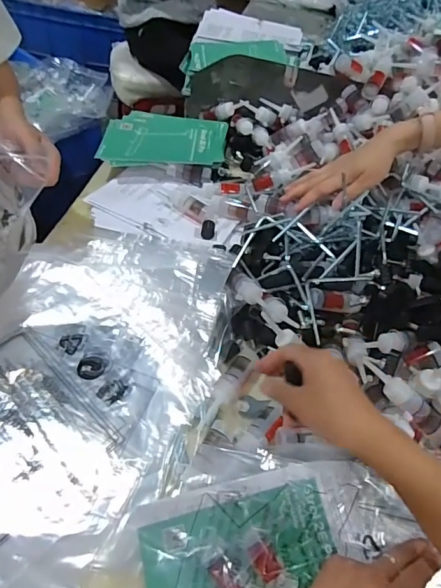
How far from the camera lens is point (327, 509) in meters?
0.435

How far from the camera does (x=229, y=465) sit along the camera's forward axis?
0.444 m

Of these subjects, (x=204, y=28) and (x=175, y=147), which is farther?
(x=204, y=28)

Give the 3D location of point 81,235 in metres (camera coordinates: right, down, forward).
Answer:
(-0.200, -0.084, 0.643)

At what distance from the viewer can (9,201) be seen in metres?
0.551

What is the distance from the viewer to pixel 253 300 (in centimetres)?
54.1

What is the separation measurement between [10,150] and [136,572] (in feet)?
1.560

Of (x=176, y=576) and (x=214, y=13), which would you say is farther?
(x=214, y=13)

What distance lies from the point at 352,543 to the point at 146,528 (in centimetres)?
19.4

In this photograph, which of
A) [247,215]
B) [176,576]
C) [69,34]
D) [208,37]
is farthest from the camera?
[69,34]

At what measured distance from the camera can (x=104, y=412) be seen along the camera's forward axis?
47.5 cm

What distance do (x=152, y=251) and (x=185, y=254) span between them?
1.82 inches

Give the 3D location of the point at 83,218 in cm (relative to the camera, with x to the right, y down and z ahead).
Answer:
(-20.5, -11.3, 67.0)

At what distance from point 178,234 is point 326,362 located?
33.0cm

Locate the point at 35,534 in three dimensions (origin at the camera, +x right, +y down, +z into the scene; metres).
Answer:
(-0.166, 0.215, 0.401)

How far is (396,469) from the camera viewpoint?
13.21 inches

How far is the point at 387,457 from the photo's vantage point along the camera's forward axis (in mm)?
339

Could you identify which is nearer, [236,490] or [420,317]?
[236,490]

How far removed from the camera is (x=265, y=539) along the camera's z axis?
0.392m

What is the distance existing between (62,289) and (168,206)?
0.213 m

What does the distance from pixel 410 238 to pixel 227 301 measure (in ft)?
0.849

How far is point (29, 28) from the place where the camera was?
7.170ft

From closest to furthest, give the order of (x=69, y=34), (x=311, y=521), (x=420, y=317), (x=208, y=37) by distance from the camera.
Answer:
(x=311, y=521) < (x=420, y=317) < (x=208, y=37) < (x=69, y=34)
